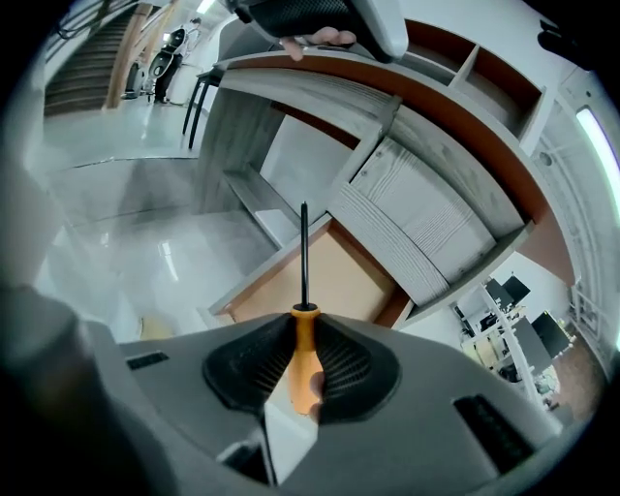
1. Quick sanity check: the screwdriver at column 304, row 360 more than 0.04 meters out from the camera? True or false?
True
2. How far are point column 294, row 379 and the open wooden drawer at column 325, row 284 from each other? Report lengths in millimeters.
Roughly 158 millimeters
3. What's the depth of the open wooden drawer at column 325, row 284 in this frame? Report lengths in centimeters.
Roughly 24.3 centimeters
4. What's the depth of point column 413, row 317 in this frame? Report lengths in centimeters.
Roughly 16.5 centimeters
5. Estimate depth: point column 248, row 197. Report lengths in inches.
Roughly 22.7 inches
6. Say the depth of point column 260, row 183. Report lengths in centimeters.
Roughly 63.9 centimeters
